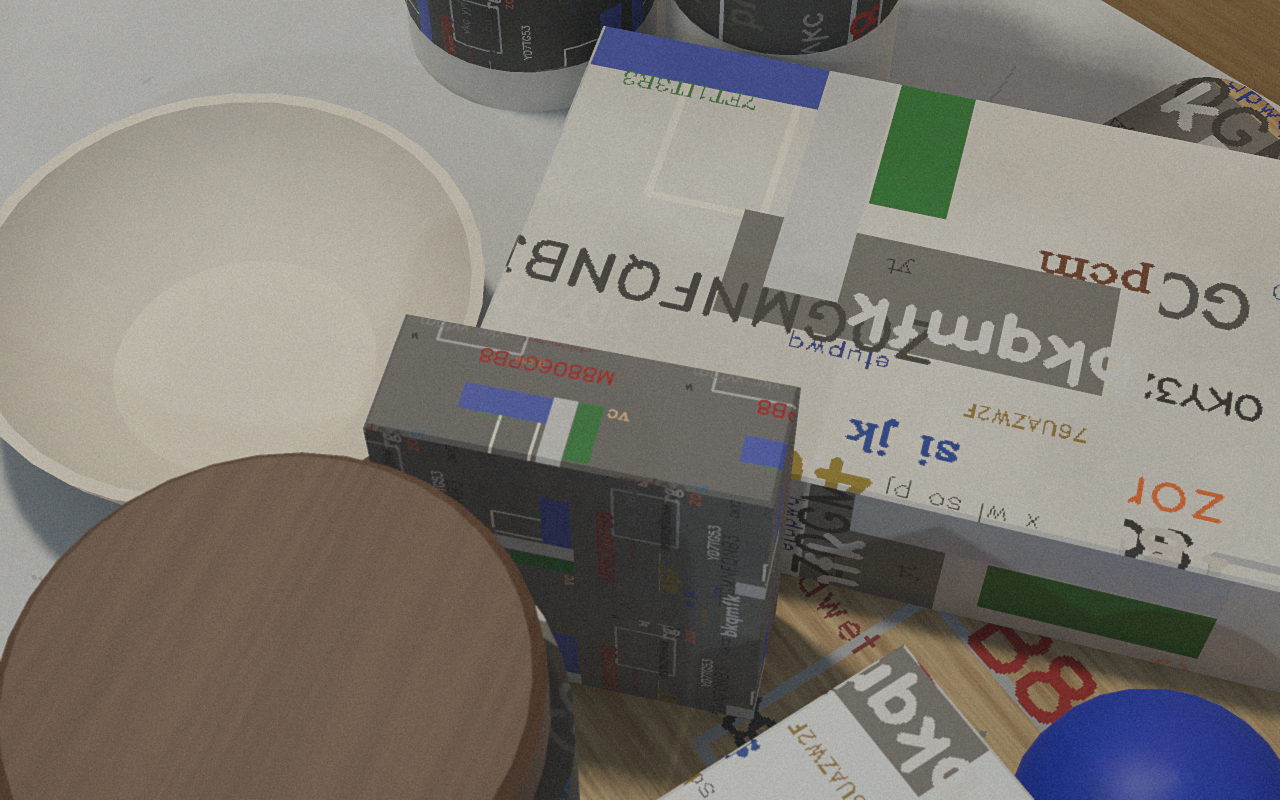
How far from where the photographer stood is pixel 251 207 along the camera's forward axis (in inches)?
19.20

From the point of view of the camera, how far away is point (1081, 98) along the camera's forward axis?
1.719 ft

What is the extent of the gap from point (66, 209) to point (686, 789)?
0.230 m

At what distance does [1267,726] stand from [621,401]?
165mm

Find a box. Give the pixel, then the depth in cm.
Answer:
(609,497), 35.8 cm

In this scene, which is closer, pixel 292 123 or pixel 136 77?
pixel 292 123

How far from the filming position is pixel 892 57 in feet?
1.749

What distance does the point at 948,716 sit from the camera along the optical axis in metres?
0.340

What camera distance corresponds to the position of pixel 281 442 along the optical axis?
457 millimetres

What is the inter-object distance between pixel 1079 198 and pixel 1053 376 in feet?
0.169

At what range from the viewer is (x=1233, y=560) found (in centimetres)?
39.5

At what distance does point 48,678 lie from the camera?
0.272m

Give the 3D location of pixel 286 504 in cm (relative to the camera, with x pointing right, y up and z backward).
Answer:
(-5.2, -1.5, -28.8)

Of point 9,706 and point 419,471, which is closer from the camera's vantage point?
point 9,706

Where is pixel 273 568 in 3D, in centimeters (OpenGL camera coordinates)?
(-5.3, -2.4, -28.2)

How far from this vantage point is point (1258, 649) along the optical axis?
411 millimetres

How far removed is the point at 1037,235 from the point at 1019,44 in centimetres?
11.1

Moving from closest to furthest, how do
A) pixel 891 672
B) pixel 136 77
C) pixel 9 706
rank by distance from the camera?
1. pixel 9 706
2. pixel 891 672
3. pixel 136 77
